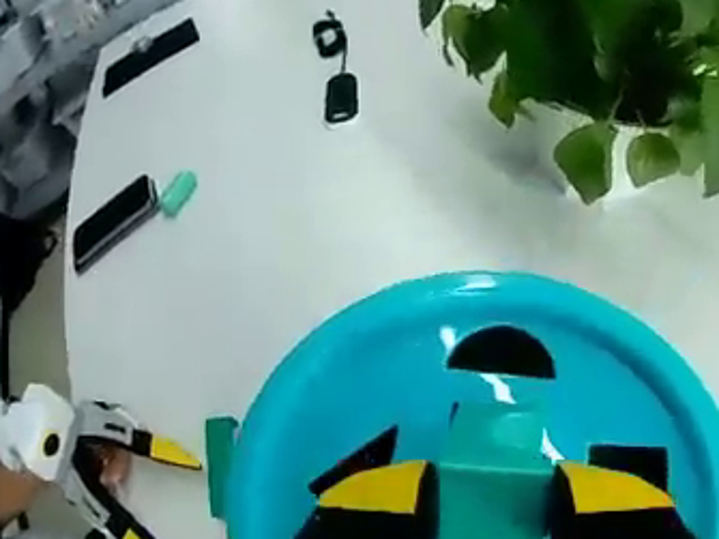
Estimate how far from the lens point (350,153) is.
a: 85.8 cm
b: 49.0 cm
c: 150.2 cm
b
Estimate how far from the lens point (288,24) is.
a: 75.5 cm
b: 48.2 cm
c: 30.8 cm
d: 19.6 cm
a
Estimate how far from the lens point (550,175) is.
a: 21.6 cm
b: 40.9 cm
b
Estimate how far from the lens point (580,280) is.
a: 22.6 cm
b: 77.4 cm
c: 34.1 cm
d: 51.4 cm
c
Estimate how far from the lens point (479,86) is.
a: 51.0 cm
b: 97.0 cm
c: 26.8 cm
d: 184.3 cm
a
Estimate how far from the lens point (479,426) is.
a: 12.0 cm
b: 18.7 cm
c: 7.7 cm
a
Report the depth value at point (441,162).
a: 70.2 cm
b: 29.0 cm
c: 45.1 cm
c
